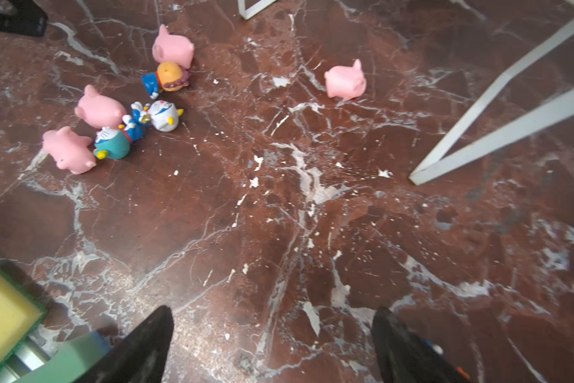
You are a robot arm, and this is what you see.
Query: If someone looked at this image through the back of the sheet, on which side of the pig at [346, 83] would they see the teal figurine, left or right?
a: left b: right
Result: b
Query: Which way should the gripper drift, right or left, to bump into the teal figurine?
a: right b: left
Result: b
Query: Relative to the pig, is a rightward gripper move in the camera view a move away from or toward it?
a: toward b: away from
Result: a
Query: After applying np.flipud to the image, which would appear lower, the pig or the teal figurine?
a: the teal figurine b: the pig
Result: b
